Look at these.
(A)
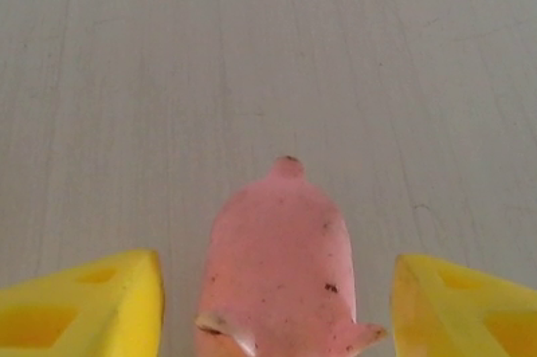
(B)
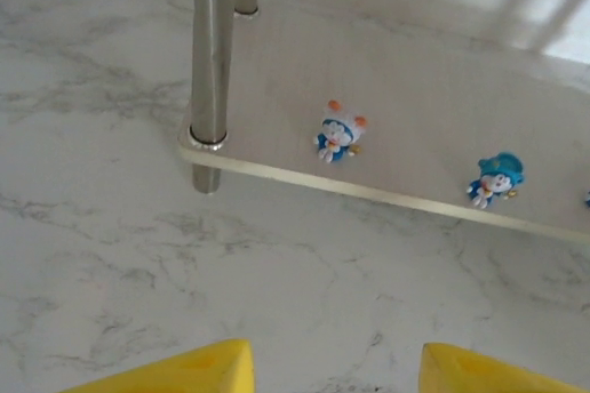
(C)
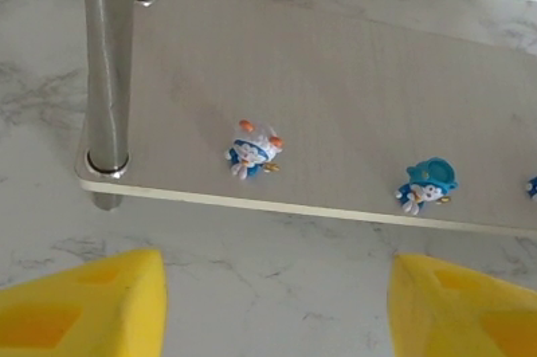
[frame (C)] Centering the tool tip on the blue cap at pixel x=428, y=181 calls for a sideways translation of 103 millimetres to the right.
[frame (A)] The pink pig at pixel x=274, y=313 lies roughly 10 millimetres from the fingertips.
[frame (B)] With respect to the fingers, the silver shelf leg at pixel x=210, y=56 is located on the left.
